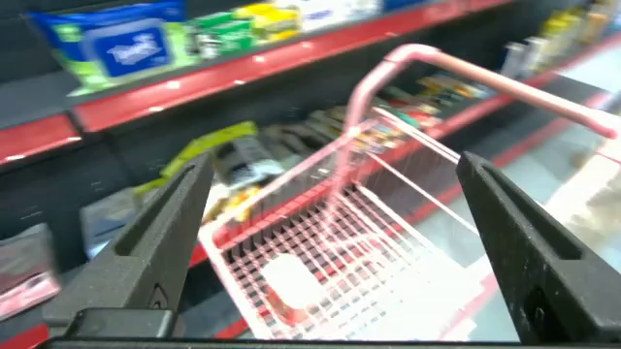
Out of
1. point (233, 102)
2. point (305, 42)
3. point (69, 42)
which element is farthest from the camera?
point (233, 102)

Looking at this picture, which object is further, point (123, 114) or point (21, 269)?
point (21, 269)

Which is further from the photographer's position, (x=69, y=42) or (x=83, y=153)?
(x=83, y=153)

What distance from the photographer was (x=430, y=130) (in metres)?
1.082

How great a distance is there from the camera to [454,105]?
1.143m

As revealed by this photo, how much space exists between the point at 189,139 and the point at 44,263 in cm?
44.5

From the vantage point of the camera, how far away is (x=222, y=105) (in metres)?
0.894

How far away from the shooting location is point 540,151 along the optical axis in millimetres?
1660

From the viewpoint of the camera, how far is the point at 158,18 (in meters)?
0.465

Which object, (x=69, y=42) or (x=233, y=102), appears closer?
(x=69, y=42)

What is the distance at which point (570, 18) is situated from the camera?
1.349 m

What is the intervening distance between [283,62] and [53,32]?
34.1 cm

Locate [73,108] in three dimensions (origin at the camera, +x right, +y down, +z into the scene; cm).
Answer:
(-34.9, -9.9, 47.3)

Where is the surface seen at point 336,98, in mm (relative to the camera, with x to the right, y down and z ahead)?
(102, -271, 1136)

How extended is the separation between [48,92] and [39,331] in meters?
0.512

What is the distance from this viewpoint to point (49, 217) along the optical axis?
805 millimetres

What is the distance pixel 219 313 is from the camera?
1.065 m

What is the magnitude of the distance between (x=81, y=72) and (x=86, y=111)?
0.184 ft

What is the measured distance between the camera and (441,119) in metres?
1.092

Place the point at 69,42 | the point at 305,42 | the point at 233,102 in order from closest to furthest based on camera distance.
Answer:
the point at 69,42, the point at 305,42, the point at 233,102

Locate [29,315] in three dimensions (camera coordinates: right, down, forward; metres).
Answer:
(-0.607, 0.309, 0.695)

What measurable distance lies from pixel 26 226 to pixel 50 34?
599mm

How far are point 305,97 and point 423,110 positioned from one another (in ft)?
1.401
